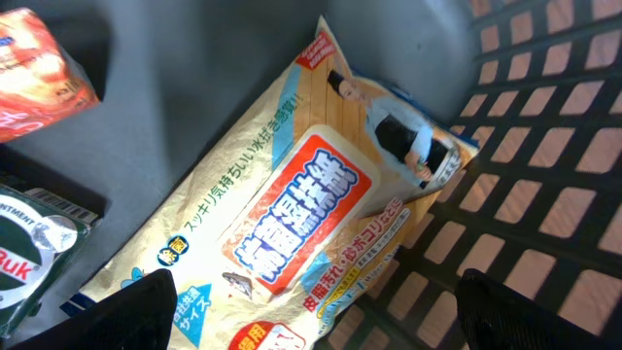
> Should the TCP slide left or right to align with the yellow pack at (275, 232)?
left
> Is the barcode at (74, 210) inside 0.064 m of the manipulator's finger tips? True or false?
false
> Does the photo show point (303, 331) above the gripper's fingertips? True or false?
false
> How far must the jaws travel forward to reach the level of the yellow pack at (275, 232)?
roughly 0.068 m
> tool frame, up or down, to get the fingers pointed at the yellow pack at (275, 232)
down
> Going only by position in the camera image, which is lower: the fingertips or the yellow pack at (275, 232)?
the fingertips
